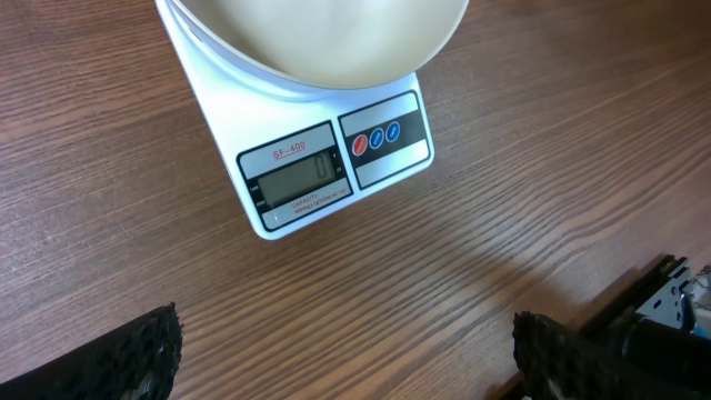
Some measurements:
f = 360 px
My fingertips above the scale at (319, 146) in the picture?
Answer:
no
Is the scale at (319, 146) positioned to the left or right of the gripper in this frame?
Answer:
left
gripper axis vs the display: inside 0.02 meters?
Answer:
no
